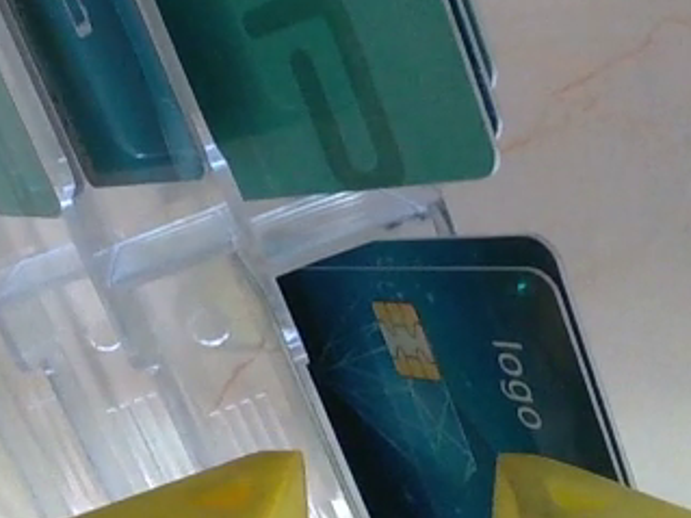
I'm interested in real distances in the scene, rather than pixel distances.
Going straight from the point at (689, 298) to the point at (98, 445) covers 5.8 inches.
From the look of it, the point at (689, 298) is 8.2 inches from the camera.
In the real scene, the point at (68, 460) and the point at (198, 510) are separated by 5.5 inches, point to point.
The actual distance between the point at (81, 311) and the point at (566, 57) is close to 4.9 inches.
